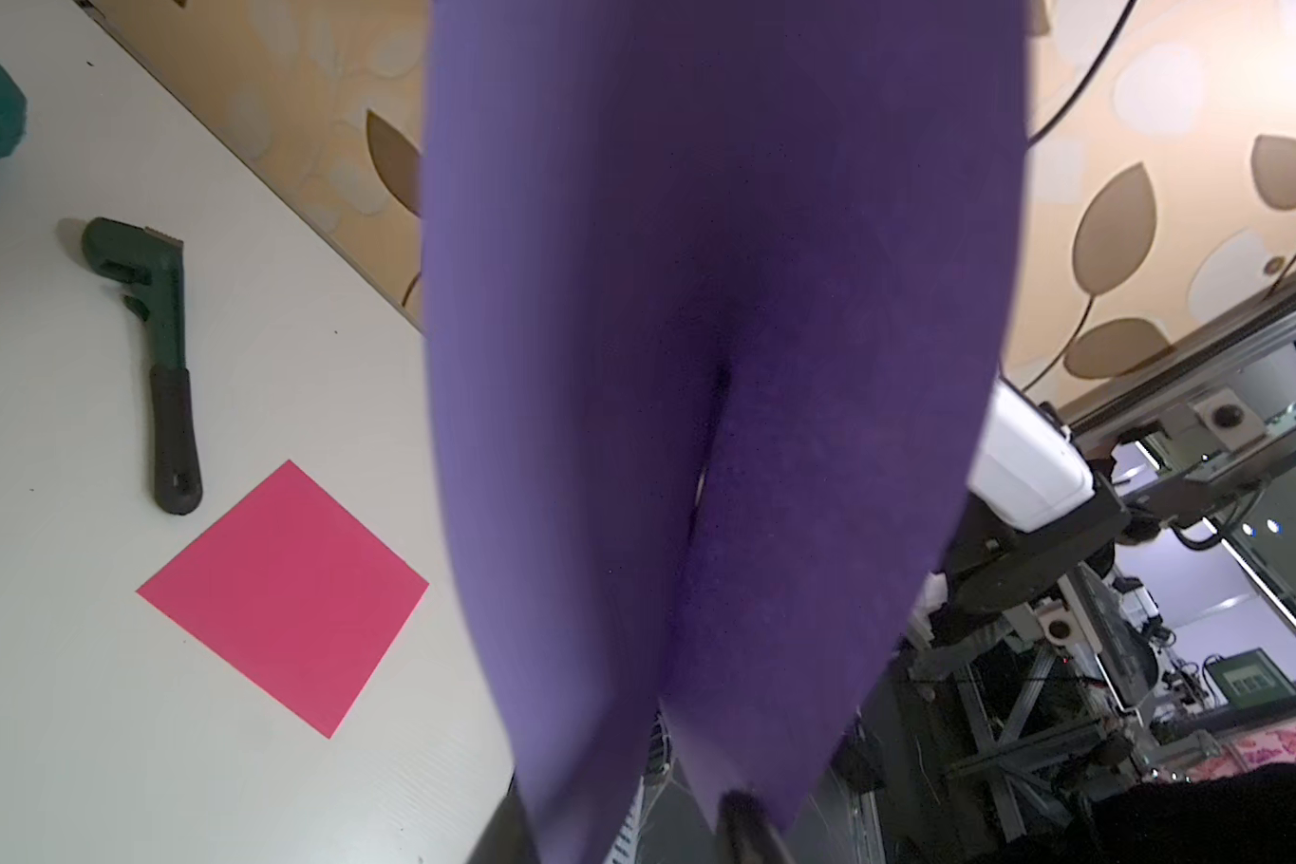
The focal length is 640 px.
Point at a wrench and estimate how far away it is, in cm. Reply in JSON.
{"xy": [156, 371], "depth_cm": 44.5}
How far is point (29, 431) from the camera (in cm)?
38.2
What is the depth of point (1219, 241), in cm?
60.2
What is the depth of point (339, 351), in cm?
59.7
